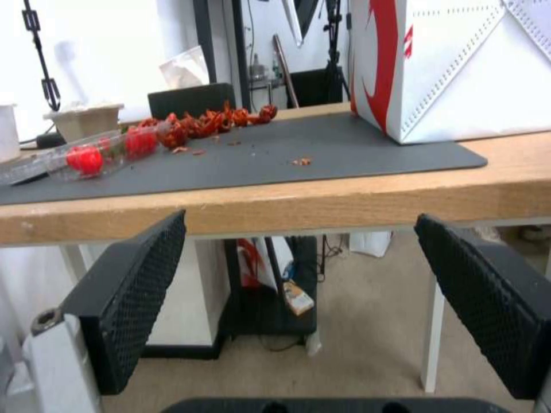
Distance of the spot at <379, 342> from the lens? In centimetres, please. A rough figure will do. It's roughly 116 cm from the lens.
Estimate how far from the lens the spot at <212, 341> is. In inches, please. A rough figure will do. Estimated at 46 in.
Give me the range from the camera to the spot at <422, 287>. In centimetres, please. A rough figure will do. I'd estimate 139 cm.
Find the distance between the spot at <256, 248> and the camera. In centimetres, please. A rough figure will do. The spot at <256, 248> sits about 131 cm away.
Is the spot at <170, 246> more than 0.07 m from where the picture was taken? yep
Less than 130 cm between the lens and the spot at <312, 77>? nope
